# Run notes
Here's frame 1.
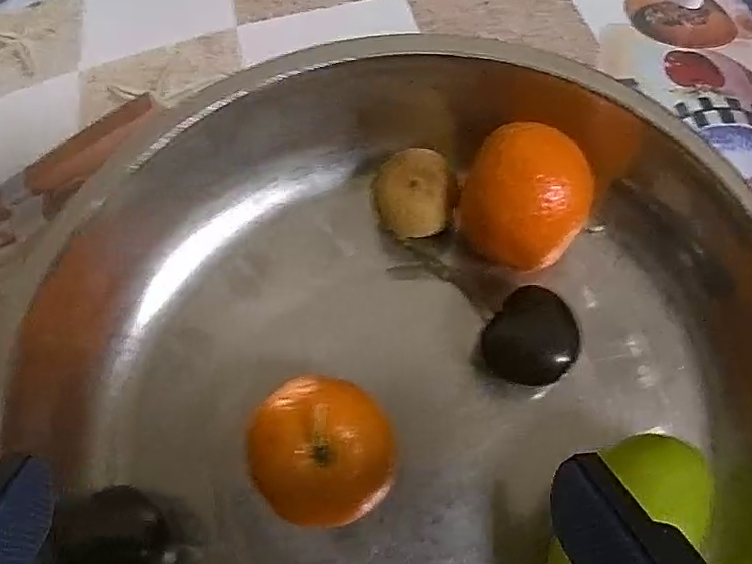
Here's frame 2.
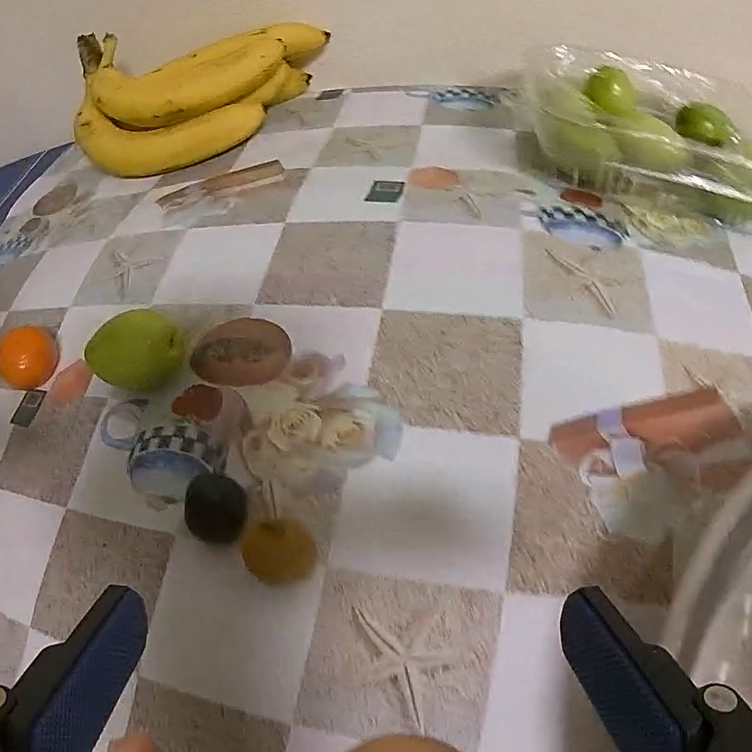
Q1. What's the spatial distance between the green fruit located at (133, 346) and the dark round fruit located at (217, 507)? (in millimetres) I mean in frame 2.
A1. 91mm

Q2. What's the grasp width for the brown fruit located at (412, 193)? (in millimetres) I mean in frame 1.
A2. 23mm

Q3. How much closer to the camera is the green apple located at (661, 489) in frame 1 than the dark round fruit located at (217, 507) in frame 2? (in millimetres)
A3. 71mm

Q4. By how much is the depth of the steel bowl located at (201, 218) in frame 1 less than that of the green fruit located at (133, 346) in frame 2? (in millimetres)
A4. 30mm

